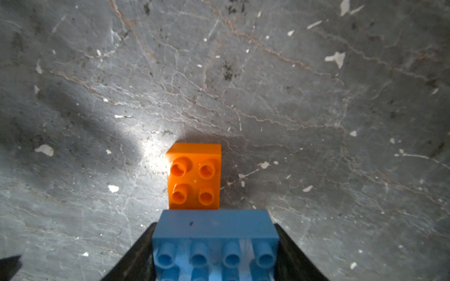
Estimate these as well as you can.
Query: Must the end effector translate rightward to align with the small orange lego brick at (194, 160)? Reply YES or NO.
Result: NO
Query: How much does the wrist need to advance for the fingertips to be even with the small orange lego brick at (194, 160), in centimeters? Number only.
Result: 1.3
